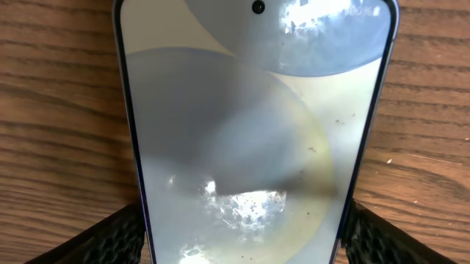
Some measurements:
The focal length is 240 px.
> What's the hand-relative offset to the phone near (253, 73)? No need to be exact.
Right 1 cm / up 6 cm / back 0 cm.
